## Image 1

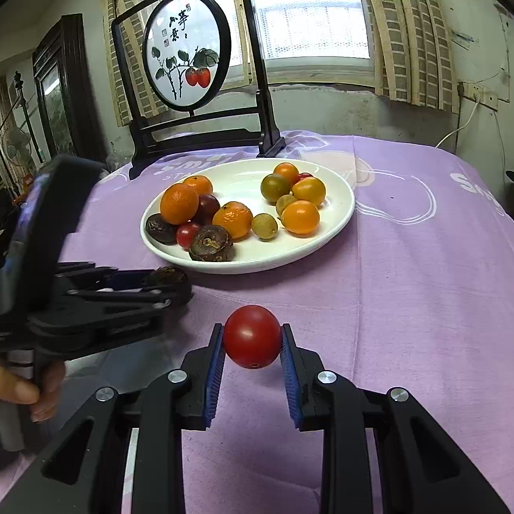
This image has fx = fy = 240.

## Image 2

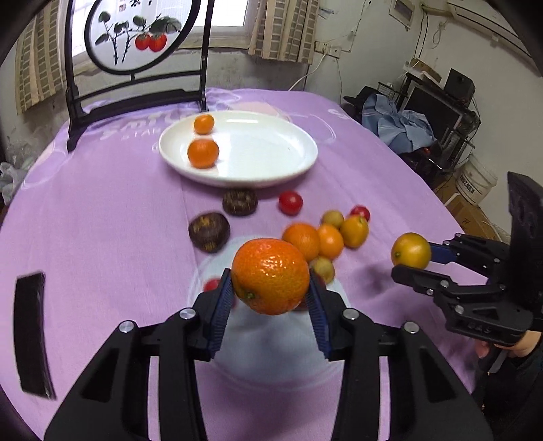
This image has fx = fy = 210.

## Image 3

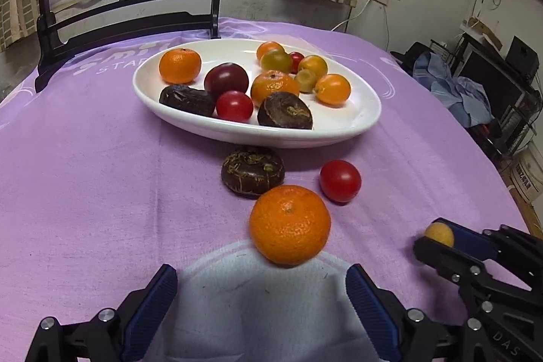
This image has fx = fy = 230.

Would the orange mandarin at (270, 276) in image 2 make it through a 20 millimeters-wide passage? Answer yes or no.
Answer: No
